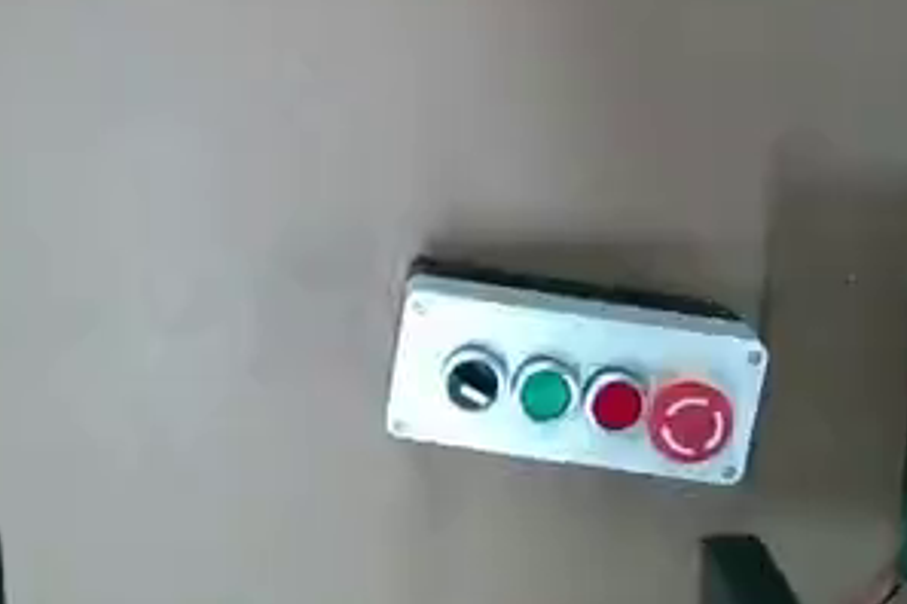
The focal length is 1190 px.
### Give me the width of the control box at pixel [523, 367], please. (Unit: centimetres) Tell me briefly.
Edge to edge, the control box at pixel [523, 367] spans 8.2 cm.

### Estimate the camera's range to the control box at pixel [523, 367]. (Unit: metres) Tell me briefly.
The control box at pixel [523, 367] sits 0.542 m from the camera.

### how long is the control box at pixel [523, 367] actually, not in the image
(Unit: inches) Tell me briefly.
Judging from the image, the control box at pixel [523, 367] is about 6.7 in long.

